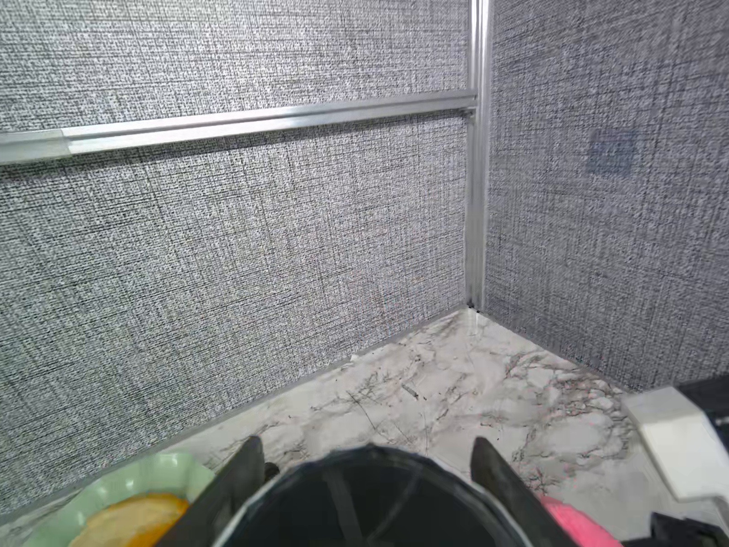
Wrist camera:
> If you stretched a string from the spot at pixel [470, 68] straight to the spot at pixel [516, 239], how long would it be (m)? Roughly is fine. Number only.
0.36
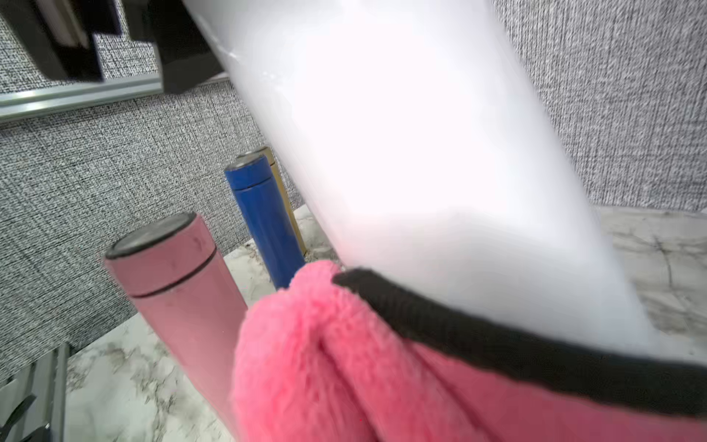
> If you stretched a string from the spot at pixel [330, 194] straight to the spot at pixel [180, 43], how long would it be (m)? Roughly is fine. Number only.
0.07
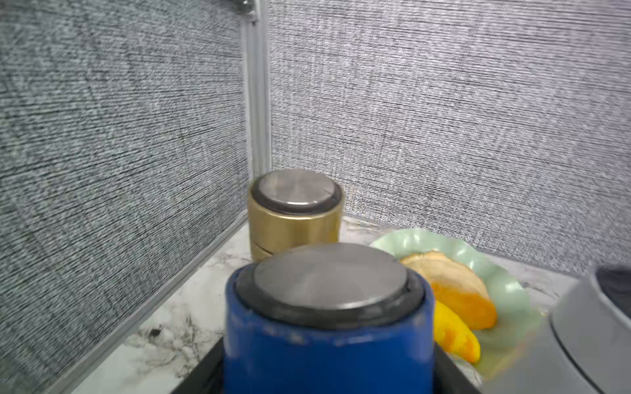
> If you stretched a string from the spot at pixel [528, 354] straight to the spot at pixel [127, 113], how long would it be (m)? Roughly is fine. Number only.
0.42
